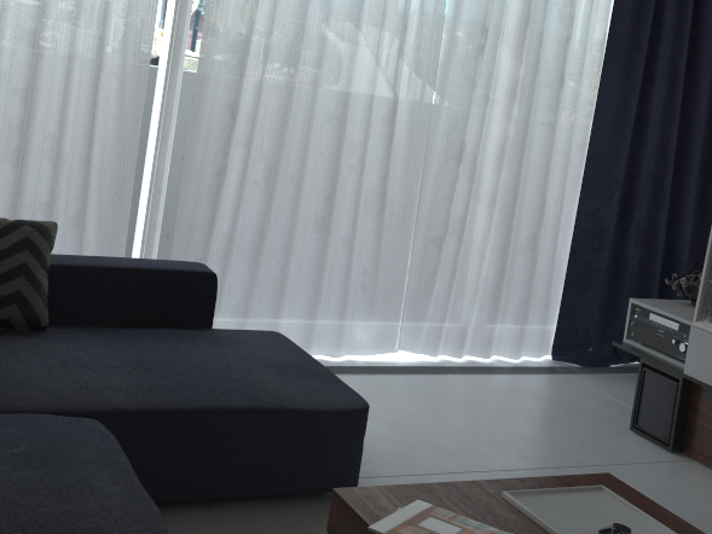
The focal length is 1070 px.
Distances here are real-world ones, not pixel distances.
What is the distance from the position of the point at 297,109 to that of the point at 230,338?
1.22 m

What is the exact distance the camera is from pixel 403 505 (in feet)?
8.19

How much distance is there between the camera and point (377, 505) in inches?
97.5

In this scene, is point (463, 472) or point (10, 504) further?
point (463, 472)

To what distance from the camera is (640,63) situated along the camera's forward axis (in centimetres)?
518

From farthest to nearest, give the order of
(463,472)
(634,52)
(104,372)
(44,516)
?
1. (634,52)
2. (463,472)
3. (104,372)
4. (44,516)

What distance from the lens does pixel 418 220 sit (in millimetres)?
4901

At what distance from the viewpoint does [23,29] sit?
4.06 m

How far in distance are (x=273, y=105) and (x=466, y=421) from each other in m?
1.51

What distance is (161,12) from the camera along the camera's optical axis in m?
4.34

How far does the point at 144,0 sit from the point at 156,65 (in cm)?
30

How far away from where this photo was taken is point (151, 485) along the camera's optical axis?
10.0 feet

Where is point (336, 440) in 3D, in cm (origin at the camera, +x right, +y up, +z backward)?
(-6, -51, -328)

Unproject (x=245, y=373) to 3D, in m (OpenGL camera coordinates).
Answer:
(-0.34, -0.32, -3.38)

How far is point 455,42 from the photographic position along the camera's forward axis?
477cm

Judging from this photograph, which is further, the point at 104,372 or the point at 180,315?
the point at 180,315

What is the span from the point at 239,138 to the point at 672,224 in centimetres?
242

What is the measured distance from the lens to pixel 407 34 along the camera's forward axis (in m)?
4.70

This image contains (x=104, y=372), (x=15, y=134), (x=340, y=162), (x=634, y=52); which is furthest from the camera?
(x=634, y=52)

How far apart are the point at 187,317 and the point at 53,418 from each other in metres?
1.08

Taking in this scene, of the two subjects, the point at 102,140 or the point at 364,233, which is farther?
the point at 364,233

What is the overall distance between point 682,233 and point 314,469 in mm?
2996

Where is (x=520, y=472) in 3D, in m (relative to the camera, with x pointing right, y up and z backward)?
(0.57, -0.70, -3.80)
